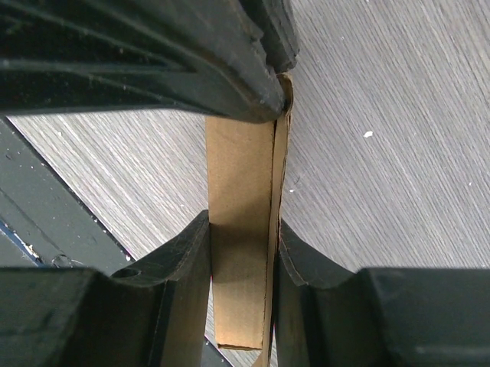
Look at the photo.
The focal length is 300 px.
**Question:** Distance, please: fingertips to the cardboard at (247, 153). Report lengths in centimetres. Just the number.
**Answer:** 5.0

